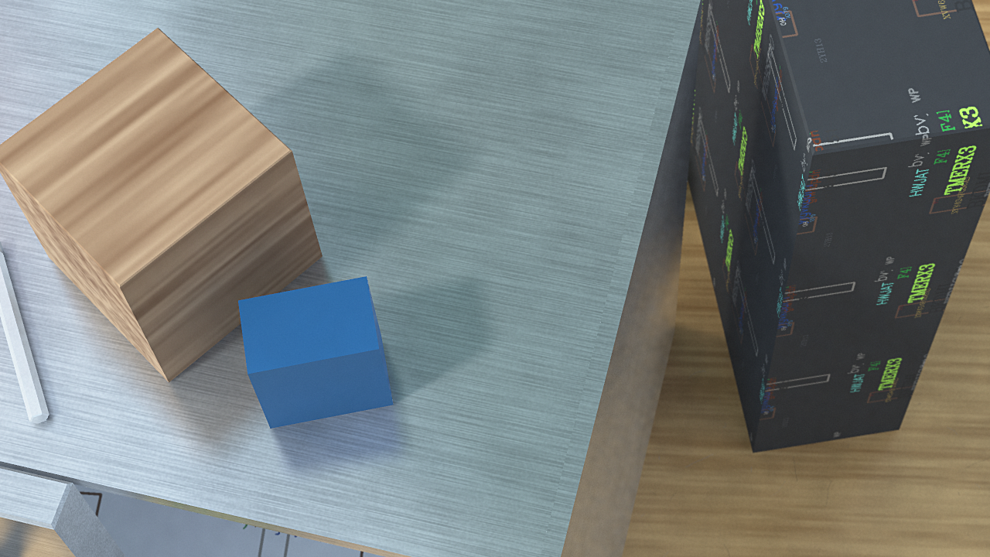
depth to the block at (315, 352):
44.8 cm
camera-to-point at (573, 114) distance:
52.1 cm
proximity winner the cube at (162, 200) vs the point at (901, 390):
the cube at (162, 200)
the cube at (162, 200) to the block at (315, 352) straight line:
5.6 cm
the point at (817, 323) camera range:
62.1 cm
